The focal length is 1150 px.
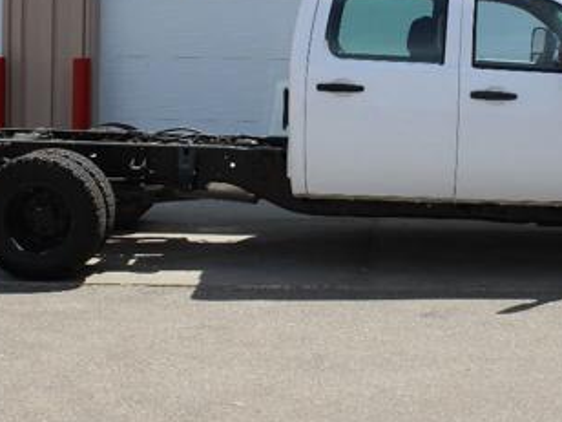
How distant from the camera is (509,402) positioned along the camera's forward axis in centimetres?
507

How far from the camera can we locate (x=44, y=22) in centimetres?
1229

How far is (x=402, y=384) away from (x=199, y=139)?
3758 mm

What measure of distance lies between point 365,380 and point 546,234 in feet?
15.0

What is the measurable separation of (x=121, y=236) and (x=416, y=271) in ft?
8.68

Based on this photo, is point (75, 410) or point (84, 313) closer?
point (75, 410)

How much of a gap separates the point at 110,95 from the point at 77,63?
58cm

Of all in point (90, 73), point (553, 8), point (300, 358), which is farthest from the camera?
point (90, 73)

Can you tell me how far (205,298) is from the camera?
23.5ft

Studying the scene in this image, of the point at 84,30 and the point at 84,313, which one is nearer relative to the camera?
the point at 84,313

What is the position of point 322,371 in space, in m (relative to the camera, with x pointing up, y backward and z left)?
(-0.78, -5.59, -0.20)

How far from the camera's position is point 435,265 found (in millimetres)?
8241

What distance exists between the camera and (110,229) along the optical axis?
8001 mm

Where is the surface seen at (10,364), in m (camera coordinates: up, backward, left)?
(-0.74, -5.75, 1.31)

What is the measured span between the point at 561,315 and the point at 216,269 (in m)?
2.54

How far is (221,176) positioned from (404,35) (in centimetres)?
161

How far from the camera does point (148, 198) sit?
8.51m

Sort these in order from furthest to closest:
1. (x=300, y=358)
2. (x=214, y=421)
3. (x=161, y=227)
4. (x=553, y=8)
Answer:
(x=161, y=227) > (x=553, y=8) > (x=300, y=358) > (x=214, y=421)

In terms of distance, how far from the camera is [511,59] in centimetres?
759

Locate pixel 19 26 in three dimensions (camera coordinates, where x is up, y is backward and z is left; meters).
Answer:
(1.96, -12.35, 2.76)

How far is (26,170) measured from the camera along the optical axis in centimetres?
772

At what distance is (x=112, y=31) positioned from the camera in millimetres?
12417

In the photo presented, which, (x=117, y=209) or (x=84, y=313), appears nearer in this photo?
(x=84, y=313)
